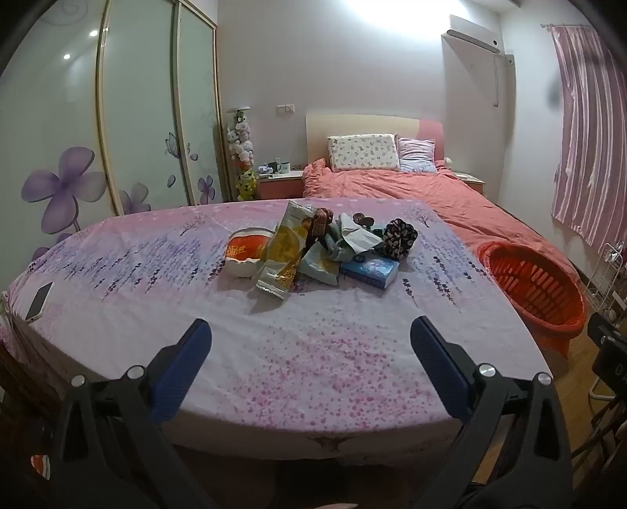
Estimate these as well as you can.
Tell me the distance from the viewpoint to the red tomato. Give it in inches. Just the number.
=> Not in frame.
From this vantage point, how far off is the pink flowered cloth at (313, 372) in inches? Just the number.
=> 8.7
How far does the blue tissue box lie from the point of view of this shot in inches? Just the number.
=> 13.2
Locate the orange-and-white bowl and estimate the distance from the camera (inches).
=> (246, 252), 14.7 in
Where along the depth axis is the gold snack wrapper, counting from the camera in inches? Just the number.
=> 13.4
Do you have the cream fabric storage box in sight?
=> Nope.
